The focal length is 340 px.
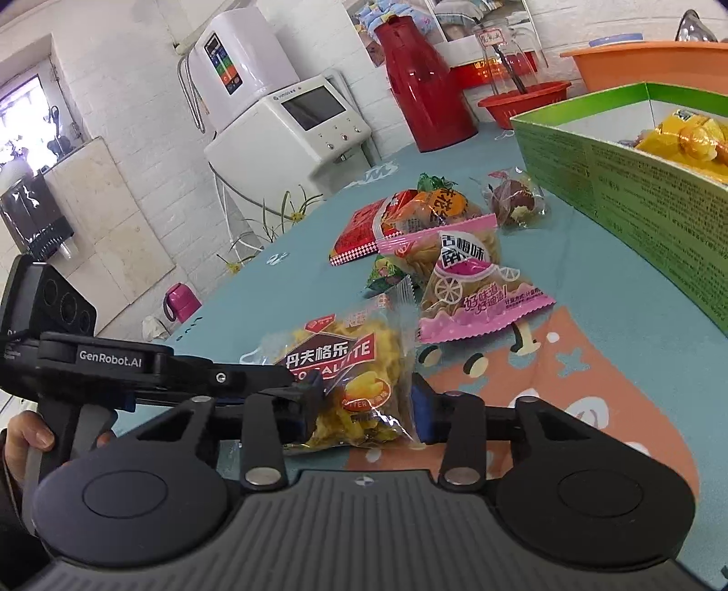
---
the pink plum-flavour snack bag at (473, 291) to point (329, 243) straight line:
28 centimetres
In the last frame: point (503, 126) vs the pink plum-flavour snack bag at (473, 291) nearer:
the pink plum-flavour snack bag at (473, 291)
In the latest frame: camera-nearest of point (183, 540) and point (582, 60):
point (183, 540)
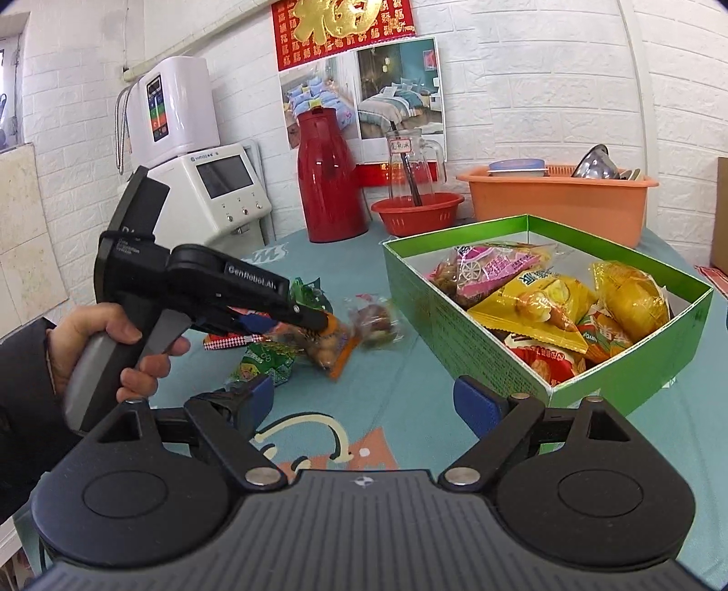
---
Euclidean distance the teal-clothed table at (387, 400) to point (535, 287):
13 centimetres
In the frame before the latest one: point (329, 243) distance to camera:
43 centimetres
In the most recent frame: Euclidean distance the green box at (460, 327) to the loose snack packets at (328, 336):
12 centimetres
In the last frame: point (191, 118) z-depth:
69 centimetres
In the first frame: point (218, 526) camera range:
4 centimetres
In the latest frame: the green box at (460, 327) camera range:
22 centimetres
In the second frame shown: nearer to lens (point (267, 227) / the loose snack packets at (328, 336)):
the loose snack packets at (328, 336)
